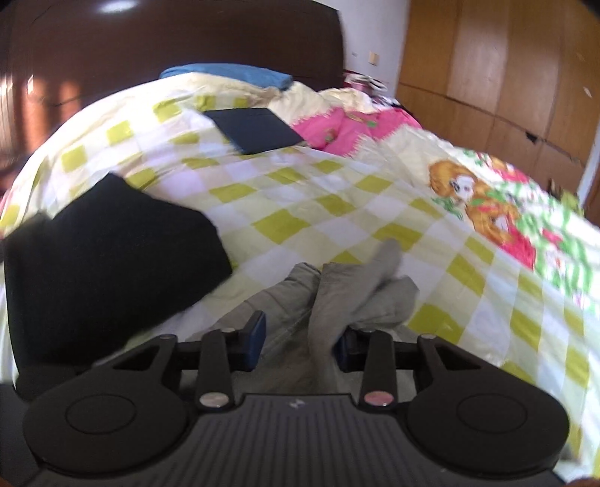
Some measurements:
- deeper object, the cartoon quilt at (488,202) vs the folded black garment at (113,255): The cartoon quilt
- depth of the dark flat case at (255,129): 62 cm
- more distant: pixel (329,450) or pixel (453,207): Pixel (453,207)
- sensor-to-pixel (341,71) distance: 121 cm
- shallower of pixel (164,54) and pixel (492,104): Pixel (164,54)
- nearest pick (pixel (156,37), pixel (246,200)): Pixel (246,200)
